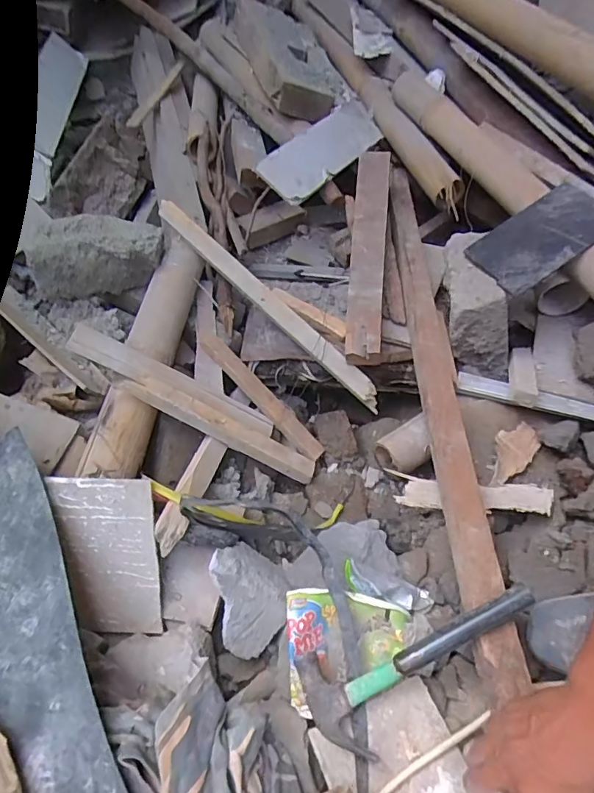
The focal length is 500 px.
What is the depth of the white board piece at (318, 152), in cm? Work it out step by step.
Endpoints: (271, 189), (368, 113)
True span ≈ 23.1 cm
Apparent span = sqrt((368 - 271)^2 + (189 - 113)^2) = 123 px
Depth = focal length * true span / apparent span = 500 * 23.1 / 123 = 93.9 cm
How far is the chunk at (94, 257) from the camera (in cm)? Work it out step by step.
Endpoints: (25, 260), (163, 245)
True span ≈ 22.2 cm
Apparent span = sqrt((163 - 25)^2 + (260 - 245)^2) = 139 px
Depth = focal length * true span / apparent span = 500 * 22.2 / 139 = 79.9 cm
